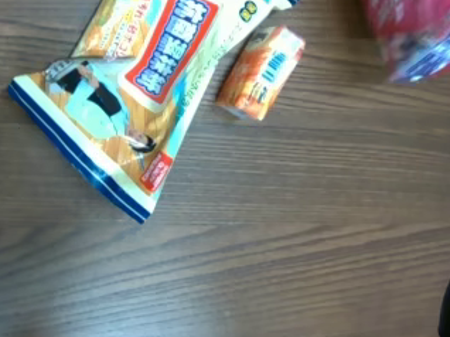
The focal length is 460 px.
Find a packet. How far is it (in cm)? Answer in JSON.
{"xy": [272, 51], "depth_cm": 35.9}
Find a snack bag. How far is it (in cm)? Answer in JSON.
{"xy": [112, 99], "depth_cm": 33.5}
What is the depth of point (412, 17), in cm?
34.0
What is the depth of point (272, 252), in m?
0.422
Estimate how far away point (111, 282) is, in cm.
38.9
